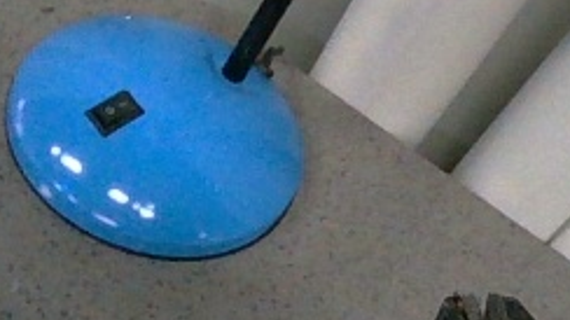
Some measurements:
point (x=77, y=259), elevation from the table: 0.0 cm
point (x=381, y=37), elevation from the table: 5.2 cm
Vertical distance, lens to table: 33.0 cm
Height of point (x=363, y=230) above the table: 0.0 cm
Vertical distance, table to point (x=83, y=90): 2.2 cm
